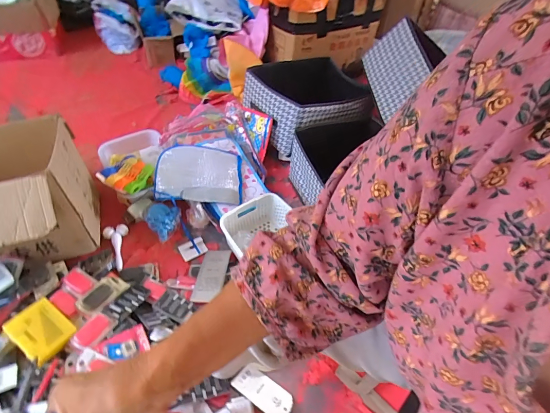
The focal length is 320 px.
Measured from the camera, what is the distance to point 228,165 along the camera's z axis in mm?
1020

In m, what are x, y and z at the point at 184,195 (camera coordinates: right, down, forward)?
(-0.263, -0.032, 0.909)

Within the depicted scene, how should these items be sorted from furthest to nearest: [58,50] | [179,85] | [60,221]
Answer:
[58,50] → [179,85] → [60,221]

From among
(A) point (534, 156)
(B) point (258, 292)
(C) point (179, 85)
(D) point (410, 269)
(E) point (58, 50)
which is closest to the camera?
(A) point (534, 156)

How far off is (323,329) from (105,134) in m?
1.33

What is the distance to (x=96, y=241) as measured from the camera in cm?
82.7

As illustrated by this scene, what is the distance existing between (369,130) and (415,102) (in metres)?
0.90

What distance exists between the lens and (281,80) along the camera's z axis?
3.809 ft

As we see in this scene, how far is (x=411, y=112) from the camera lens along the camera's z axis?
0.694 feet

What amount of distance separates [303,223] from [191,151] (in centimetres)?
77.2

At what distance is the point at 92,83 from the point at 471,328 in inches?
66.04

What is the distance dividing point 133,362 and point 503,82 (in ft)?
0.99

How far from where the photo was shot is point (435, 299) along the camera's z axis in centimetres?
24.6

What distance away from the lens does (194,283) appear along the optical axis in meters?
0.81

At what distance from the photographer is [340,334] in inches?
13.24

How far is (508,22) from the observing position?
16.7 centimetres

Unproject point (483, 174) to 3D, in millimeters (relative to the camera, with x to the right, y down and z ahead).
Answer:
(107, -17, 174)

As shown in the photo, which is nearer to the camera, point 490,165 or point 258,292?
point 490,165

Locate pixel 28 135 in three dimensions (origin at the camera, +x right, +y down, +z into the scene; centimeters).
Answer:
(-65.5, -18.8, 80.8)

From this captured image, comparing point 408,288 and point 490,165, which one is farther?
point 408,288

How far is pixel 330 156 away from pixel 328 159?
0.036 ft

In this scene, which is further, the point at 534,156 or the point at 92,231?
the point at 92,231

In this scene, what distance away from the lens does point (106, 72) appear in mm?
1450
